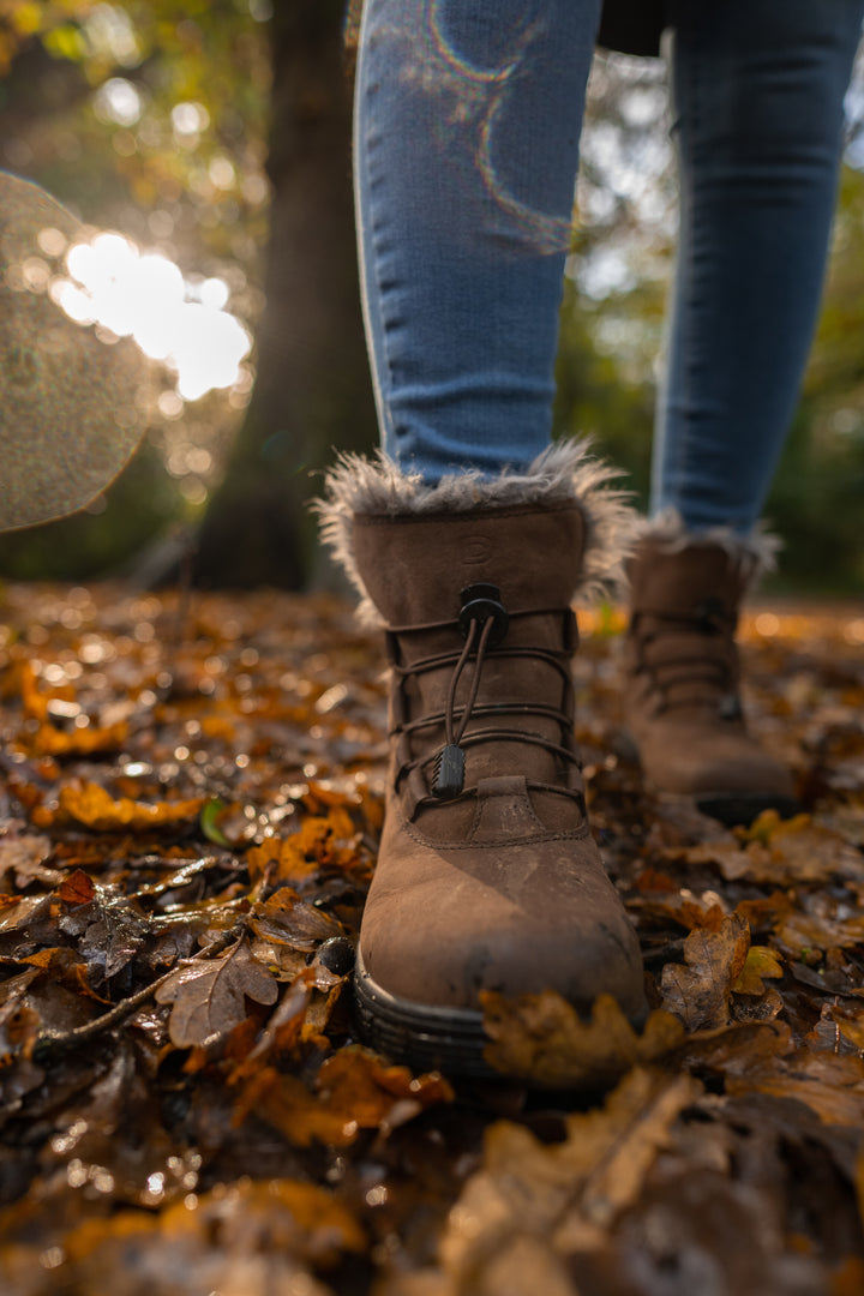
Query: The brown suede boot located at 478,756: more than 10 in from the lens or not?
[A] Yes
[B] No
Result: A
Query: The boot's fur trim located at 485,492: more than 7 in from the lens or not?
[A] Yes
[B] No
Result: A
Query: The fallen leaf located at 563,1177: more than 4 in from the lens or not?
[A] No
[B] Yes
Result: B
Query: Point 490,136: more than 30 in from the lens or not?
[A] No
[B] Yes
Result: A
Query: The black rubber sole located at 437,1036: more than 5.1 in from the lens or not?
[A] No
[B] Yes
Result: B
